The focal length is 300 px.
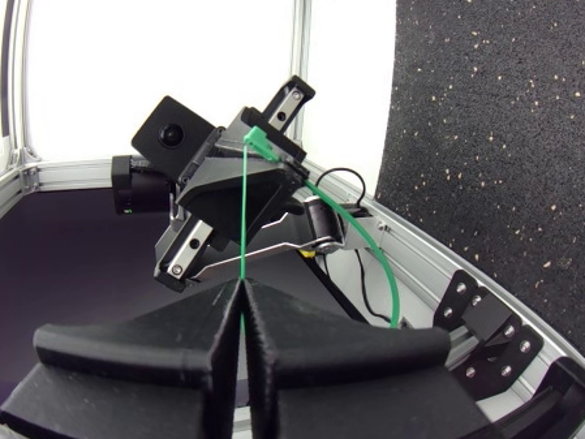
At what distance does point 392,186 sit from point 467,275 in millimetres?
207

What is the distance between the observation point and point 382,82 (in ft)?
1.56

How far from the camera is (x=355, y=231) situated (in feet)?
1.55

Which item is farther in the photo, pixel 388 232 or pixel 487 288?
pixel 388 232

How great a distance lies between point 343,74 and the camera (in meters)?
0.58

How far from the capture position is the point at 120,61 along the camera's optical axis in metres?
0.56

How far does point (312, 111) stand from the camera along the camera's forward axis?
725 mm

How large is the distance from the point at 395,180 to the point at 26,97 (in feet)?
2.85

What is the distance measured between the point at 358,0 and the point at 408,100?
270 millimetres

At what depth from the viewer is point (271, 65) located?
72.3 centimetres

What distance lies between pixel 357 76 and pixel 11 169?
82.2 centimetres

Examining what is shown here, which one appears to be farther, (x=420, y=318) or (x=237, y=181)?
(x=420, y=318)

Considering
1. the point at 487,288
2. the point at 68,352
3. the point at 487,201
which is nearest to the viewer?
the point at 68,352

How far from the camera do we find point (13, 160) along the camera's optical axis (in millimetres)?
473

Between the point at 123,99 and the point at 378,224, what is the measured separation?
647mm

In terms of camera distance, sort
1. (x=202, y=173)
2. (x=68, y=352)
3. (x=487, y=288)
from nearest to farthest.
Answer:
(x=68, y=352) < (x=202, y=173) < (x=487, y=288)

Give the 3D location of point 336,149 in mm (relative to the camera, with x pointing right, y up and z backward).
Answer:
(101, 155, -643)

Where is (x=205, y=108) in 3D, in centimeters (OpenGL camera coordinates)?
(-22.0, 28.7, -70.3)

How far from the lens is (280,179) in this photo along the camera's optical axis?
0.11 meters

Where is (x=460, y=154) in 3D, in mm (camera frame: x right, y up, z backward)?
(228, 82, -344)

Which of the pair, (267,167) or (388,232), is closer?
(267,167)

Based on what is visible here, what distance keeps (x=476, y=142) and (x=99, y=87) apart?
781mm

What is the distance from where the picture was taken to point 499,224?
0.30m
